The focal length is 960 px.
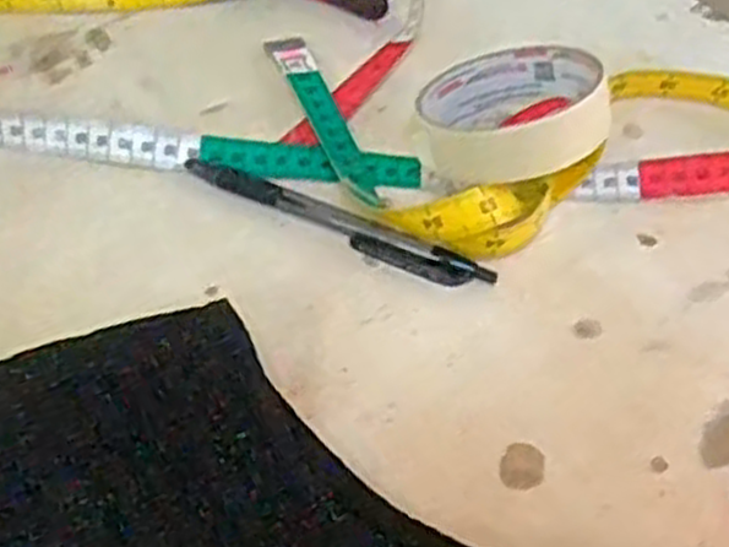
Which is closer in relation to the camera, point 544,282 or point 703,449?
point 703,449

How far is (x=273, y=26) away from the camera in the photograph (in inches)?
19.19

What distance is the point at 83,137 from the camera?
1.413 ft

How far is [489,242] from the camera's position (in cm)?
40.1

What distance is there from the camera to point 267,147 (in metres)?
0.440

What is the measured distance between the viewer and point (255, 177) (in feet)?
1.407

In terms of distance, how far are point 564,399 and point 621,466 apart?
0.034 meters

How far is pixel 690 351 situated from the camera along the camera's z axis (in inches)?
15.45

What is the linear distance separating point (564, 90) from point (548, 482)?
0.188m

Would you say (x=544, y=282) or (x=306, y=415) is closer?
(x=306, y=415)

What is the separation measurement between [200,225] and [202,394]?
91mm

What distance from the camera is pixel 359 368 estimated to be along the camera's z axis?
0.378 metres

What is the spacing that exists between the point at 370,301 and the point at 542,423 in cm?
8.5

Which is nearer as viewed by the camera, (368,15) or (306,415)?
(306,415)

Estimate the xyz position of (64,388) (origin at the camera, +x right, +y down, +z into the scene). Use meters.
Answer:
(-0.106, 0.040, 0.341)

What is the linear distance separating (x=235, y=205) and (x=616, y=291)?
16.8 cm

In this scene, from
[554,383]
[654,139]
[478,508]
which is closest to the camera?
[478,508]

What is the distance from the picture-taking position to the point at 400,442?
361mm

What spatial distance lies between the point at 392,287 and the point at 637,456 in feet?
0.389

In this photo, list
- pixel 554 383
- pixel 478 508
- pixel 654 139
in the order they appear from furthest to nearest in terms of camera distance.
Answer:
pixel 654 139, pixel 554 383, pixel 478 508

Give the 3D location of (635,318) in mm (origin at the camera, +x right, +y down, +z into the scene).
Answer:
(113, 19, 401)

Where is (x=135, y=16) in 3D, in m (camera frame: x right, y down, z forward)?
(-0.115, -0.128, 0.490)

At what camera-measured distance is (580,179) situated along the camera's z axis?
438 mm
